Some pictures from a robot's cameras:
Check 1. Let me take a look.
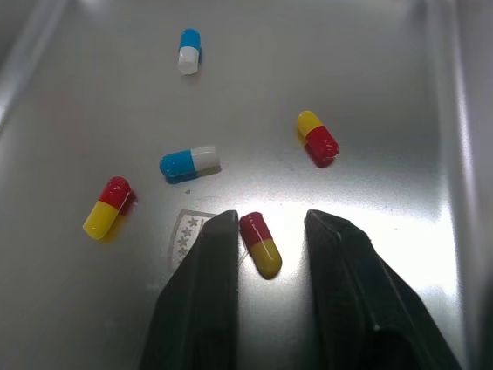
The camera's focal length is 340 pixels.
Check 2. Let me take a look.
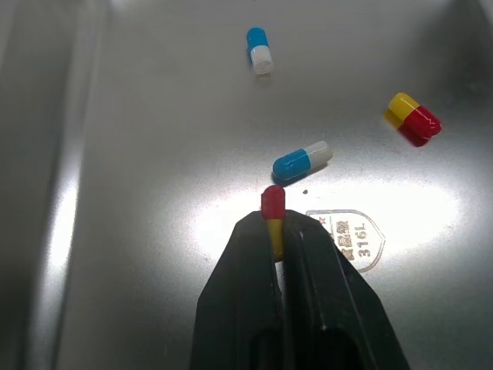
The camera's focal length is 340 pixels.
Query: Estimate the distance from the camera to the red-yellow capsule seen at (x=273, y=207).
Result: Approx. 3.8 in.
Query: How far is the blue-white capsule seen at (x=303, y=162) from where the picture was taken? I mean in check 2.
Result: Approx. 4.1 in.
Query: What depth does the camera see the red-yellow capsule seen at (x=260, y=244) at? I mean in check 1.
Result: Approx. 3.8 in.
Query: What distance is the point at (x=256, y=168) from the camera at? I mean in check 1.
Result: Approx. 4.6 in.
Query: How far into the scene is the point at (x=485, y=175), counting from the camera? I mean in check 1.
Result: Approx. 4.1 in.
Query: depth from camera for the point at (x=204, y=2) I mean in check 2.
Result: Approx. 5.7 in.
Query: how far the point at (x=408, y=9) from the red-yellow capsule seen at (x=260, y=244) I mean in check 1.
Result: Approx. 4.6 in.
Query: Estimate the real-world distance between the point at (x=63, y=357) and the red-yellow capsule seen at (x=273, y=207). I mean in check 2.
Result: Approx. 2.8 in.
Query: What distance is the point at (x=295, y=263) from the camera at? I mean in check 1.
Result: Approx. 4.0 in.
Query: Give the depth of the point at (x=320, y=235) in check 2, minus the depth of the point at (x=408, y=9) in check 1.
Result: -2.4 in.
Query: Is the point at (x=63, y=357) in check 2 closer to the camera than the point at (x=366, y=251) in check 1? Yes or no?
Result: No.
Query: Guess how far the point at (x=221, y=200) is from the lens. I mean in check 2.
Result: Approx. 4.3 in.
